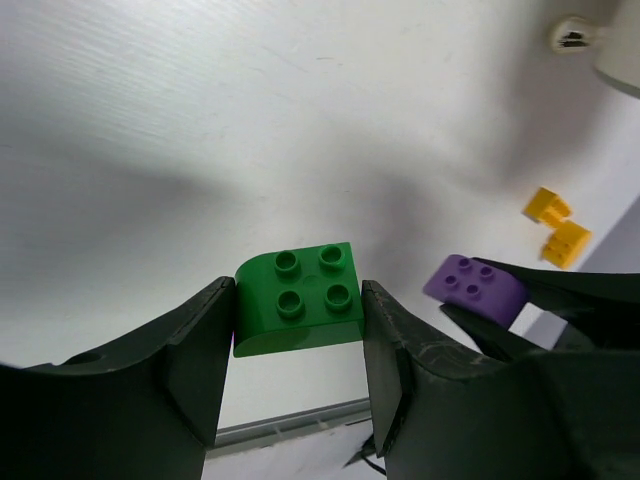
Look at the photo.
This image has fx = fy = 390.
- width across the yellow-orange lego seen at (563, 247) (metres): 0.042
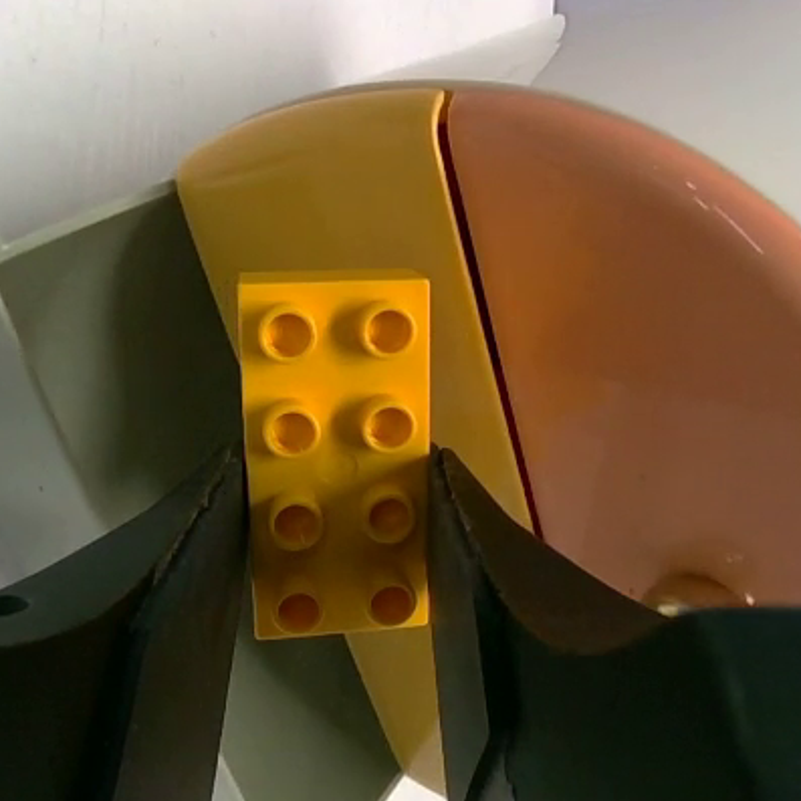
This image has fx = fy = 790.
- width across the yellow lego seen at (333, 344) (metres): 0.031
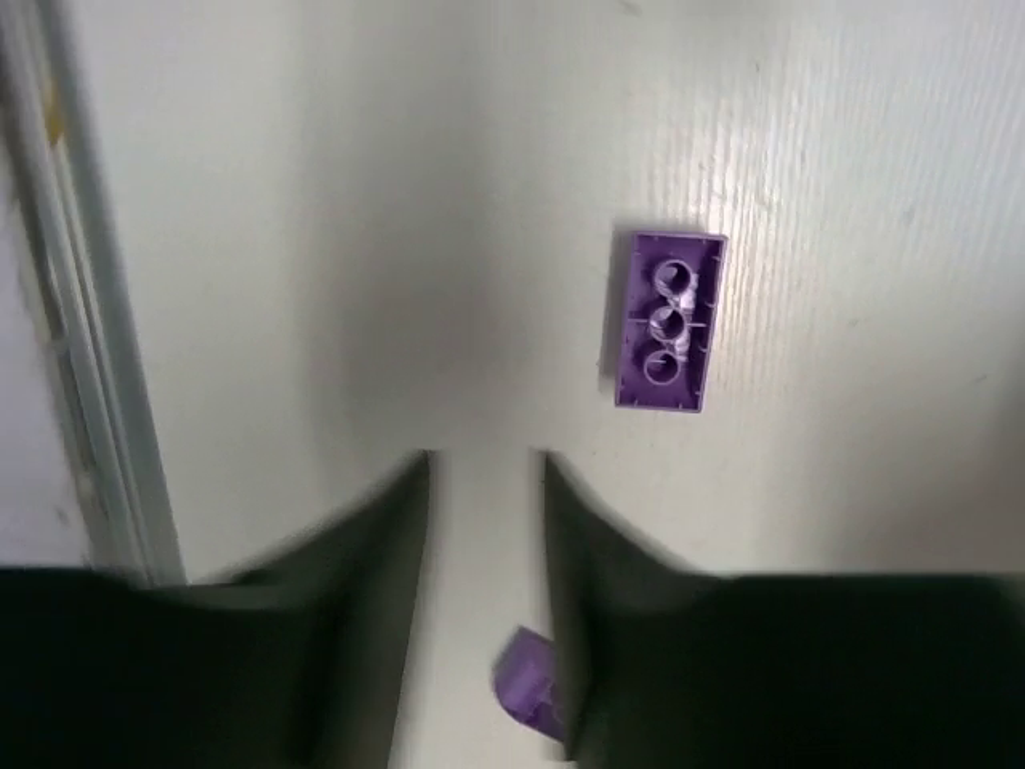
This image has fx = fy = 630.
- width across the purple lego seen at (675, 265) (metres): 0.031
